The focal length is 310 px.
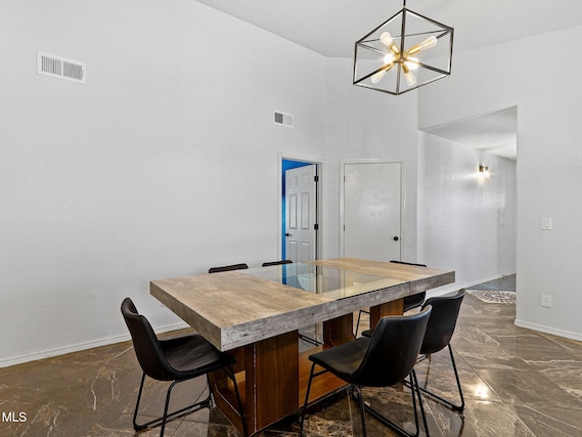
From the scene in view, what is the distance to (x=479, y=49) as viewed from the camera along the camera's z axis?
13.4 feet

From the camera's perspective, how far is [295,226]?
5.44m

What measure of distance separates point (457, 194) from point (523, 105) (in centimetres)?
200

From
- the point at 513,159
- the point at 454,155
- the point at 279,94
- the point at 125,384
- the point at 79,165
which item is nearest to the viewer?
the point at 125,384

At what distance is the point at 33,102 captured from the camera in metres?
2.67

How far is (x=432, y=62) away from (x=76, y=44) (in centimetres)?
452

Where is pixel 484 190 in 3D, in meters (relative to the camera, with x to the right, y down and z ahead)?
(3.73, -0.53, 6.17)

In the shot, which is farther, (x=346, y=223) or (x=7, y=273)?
(x=346, y=223)

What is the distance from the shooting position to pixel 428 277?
2.29m

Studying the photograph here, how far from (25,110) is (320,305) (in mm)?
2991

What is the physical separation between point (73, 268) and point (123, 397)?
1369mm

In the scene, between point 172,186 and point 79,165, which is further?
point 172,186

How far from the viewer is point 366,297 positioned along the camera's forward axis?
1.83 meters

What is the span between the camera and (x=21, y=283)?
264 centimetres

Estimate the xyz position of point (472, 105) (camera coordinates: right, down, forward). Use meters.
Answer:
(2.34, -1.46, 4.13)

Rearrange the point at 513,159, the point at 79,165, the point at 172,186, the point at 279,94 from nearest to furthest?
the point at 79,165 → the point at 172,186 → the point at 279,94 → the point at 513,159

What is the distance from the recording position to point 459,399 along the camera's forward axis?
7.12 ft

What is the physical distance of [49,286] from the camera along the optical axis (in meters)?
2.76

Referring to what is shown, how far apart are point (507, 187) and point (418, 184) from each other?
3573mm

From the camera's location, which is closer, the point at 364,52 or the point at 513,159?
the point at 364,52

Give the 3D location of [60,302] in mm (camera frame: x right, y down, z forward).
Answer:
(-2103, 765, 2804)

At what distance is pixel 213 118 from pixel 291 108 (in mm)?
1226

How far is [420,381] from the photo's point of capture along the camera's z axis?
2.41m
